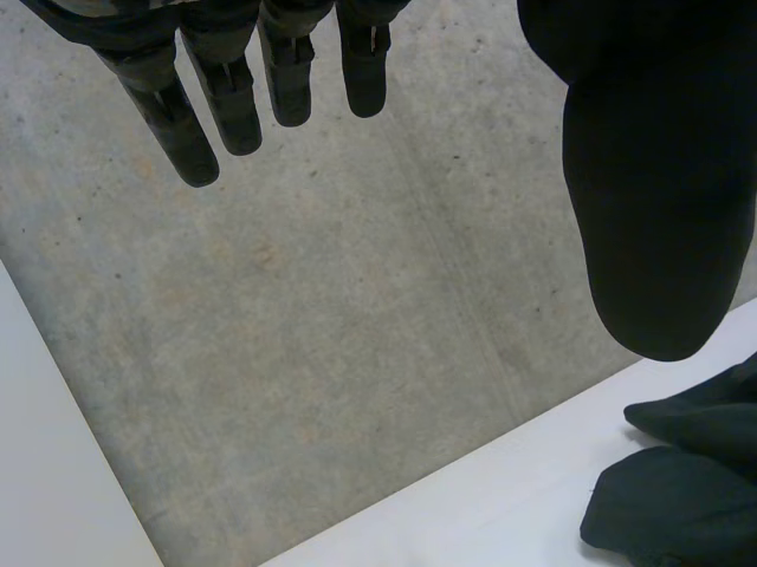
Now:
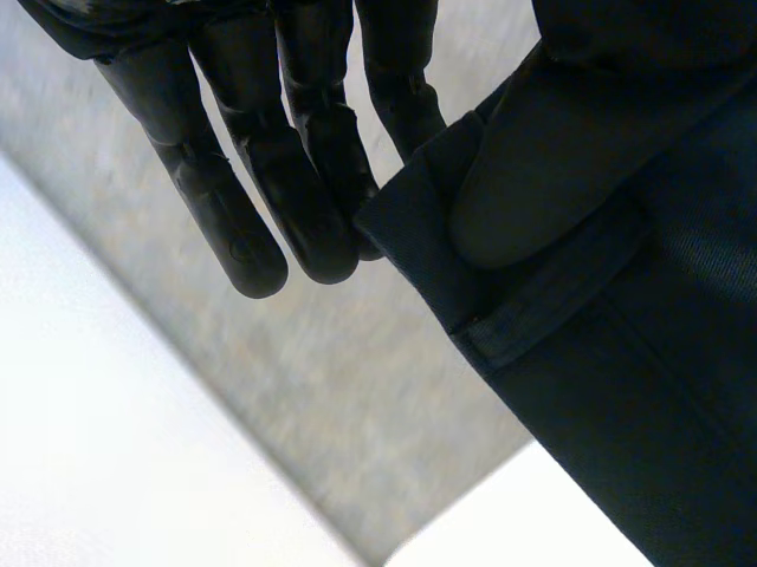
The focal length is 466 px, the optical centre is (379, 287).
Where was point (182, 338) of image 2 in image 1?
[50, 312]
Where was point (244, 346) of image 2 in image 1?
[118, 337]
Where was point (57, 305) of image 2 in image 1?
out of view
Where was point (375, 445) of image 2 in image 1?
[229, 471]
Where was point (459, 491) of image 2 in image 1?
[302, 534]
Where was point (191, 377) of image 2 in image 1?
[47, 356]
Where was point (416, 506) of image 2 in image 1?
[255, 541]
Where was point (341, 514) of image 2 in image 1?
[173, 536]
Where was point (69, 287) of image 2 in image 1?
out of view
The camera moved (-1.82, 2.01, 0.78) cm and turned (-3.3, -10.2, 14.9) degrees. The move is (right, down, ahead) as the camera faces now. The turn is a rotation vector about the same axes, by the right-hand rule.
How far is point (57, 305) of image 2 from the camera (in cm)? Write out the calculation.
Same point in image 1: out of view, so can't triangulate
Estimated depth ≈ 61.5 cm
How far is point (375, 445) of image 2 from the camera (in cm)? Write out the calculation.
Same point in image 1: (229, 471)
Lens distortion: small
Corrected for the turn = (229, 471) rotated by (3.3, 10.2, -14.9) degrees = (363, 456)
Disparity in x = 363 - 375 = -12 px
Pixels from centre = 363 - 379 = -16 px
Depth = (focal length × move right - pixels from centre × move ahead) / disparity = (466 × (-1.82) - (-16) × 0.78) / (-12) = (-848.12 - (-12.48)) / (-12) = -835.64 / (-12) = 69.6 cm
